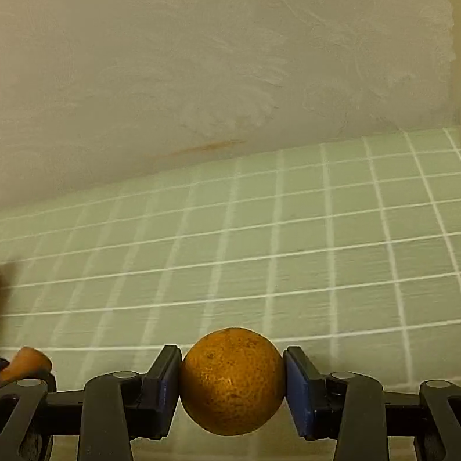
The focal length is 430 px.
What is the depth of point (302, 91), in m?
0.369
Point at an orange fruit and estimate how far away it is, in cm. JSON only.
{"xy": [231, 378], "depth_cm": 11.9}
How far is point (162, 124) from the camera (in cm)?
41.0
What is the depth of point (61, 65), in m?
0.375
